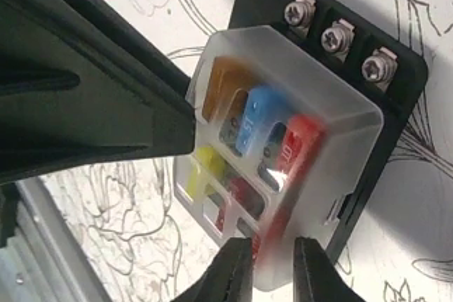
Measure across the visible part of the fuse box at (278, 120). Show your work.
True span ≈ 5.8 cm
Endpoints: (222, 242), (309, 55)
Span in the image = √((309 − 222)² + (242 − 55)²) = 206 px
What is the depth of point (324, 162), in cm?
13.3
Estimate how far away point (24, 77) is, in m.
0.12
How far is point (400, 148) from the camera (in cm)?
14.7
